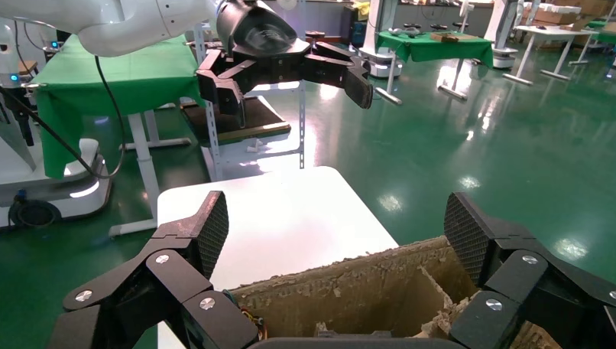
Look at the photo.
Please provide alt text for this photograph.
A wrist camera's view of black gripper jaws above an open brown container, with another robotic arm and a white tabletop beyond.
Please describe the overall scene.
Two black gripper jaws frame an open, worn brown container in the foreground, with a white tabletop behind it. A white robotic arm with a black gripper reaches in from the upper left. The surrounding indoor workspace has a shiny green floor, cloth-covered tables and further equipment in the background.
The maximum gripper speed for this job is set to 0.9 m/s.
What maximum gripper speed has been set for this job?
0.9 m/s.
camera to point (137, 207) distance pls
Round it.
I'd say 6 ft.
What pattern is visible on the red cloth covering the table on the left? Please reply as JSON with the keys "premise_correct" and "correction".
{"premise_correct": false, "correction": "The cloth covering the table on the left is green, not red, and it appears plain."}
